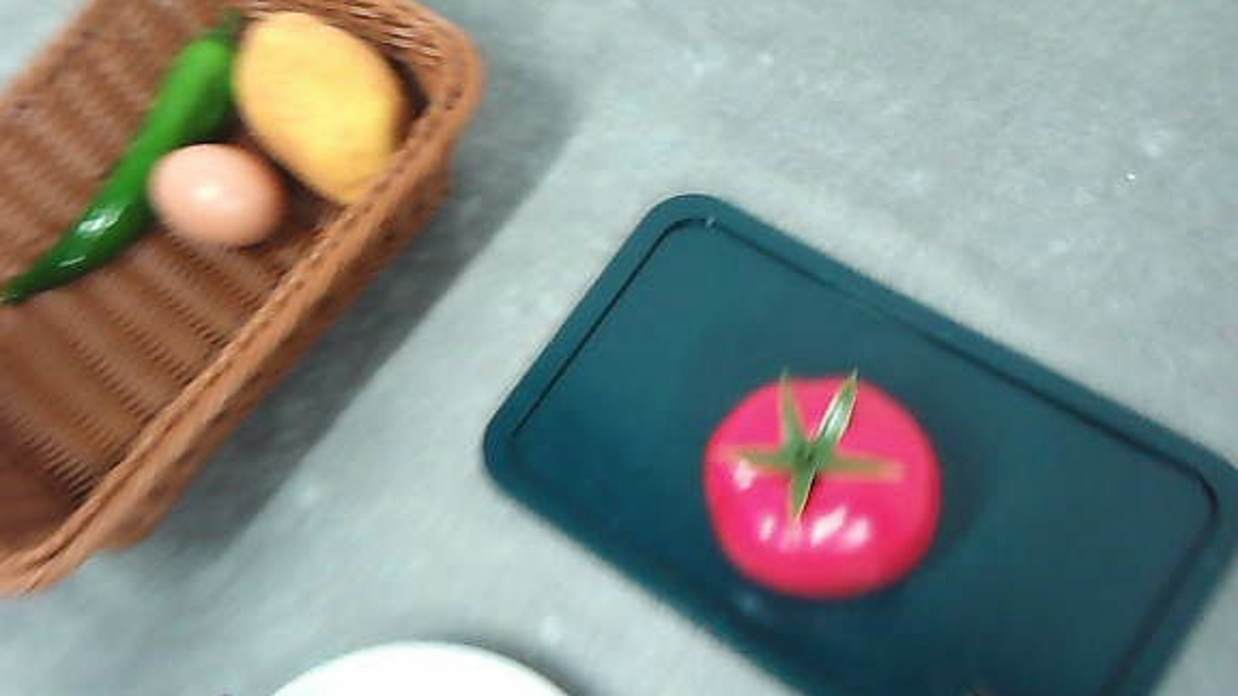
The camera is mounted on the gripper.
<question>Which would less easily pass through a narrow gap, the dark green tray at pixel [1069, 572] or the pale peach-pink fruit at pixel [216, 192]?</question>
<answer>the dark green tray</answer>
<question>If the robot grabbed at the view's centre and missed the orange-yellow fruit at pixel [317, 99], on which side of the orange-yellow fruit at pixel [317, 99] did that attempt land, left or right?</question>
<answer>right</answer>
<question>Suppose the dark green tray at pixel [1069, 572] gets nudged to the right in the picture; would it end up more centred?</question>
<answer>no</answer>
